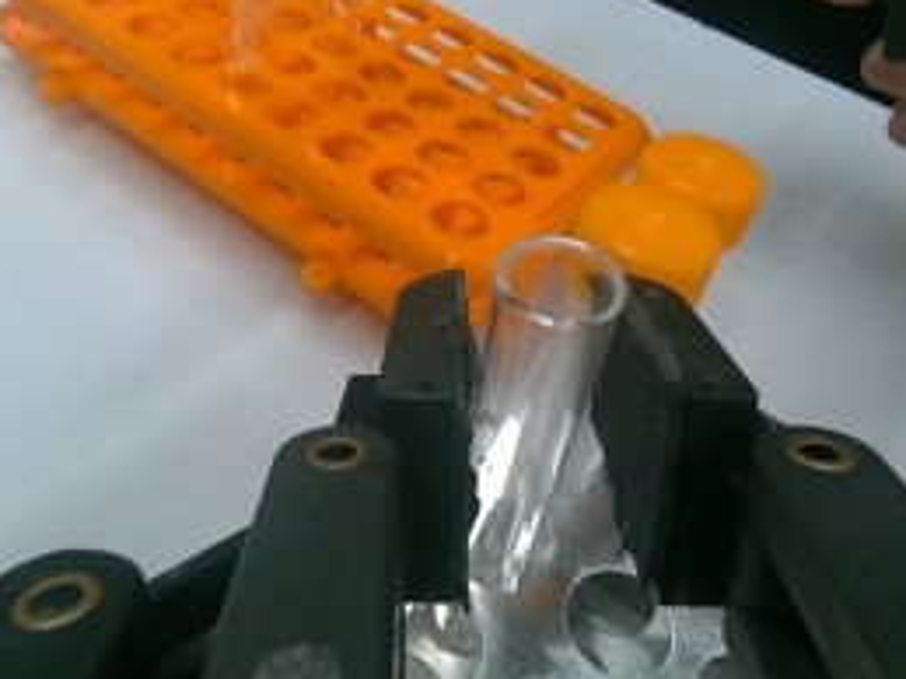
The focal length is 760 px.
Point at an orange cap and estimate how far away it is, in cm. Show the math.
Position in the image: (687, 162)
Edges: (654, 140), (753, 212)
Span in the image = √((753 - 654)² + (212 - 140)²) = 122 px
Physical span ≈ 2.0 cm
Distance from the camera = focal length × physical span / span in the image = 760 × 2.0 / 122 = 12.5 cm
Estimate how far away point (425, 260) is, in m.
0.220
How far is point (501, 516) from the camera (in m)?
0.106
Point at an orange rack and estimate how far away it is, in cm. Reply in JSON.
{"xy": [400, 141], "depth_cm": 24.9}
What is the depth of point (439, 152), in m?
0.254
